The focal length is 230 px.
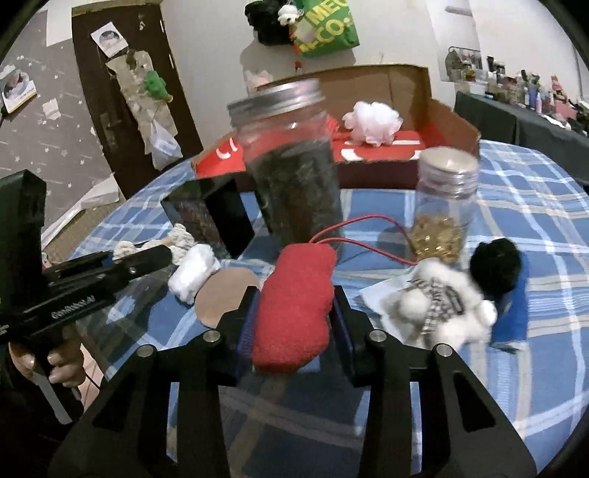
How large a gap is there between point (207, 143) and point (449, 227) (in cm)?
188.3

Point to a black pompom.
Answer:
(495, 265)

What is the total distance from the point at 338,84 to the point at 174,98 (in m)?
1.537

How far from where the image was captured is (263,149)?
11.4 cm

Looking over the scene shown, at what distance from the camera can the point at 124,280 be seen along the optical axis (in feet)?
0.406

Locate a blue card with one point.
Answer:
[515,305]

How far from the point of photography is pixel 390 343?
0.069 m

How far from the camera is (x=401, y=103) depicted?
13.77 inches

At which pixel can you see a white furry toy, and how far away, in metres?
(438,305), 0.098 metres

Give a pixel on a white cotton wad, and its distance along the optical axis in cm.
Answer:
(193, 272), 16.6 cm

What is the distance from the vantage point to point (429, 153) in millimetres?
113

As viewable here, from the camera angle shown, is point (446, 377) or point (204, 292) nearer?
point (446, 377)

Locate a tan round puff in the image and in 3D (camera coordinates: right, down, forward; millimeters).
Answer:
(221, 298), at (-52, 47, 158)

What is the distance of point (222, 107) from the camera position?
1.409m

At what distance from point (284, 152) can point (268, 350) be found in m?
0.096

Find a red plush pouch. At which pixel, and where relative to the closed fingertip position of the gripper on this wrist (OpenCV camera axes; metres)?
(296, 305), offset (0.001, -0.005, -0.032)

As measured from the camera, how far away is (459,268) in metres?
0.131

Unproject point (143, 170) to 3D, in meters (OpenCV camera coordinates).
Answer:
(-0.953, -0.408, 1.182)

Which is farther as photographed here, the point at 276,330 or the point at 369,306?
the point at 369,306

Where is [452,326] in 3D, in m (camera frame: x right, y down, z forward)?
(0.083, 0.047, 0.089)

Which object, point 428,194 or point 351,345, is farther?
point 428,194

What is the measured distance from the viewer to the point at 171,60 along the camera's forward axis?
116.8 cm

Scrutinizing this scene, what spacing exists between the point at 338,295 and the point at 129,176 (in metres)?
1.465
